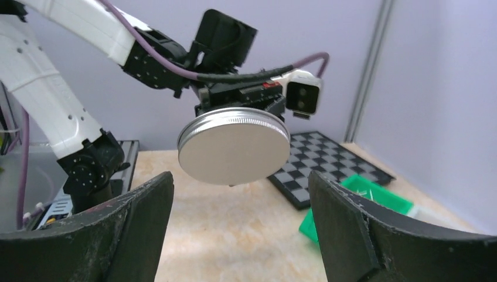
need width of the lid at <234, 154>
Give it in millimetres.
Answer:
Approx. 79 millimetres
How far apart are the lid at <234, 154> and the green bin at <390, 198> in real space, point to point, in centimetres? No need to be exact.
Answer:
Approx. 43 centimetres
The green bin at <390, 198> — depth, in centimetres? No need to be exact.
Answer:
Approx. 48 centimetres
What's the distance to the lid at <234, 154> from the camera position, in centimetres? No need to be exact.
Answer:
Approx. 18 centimetres
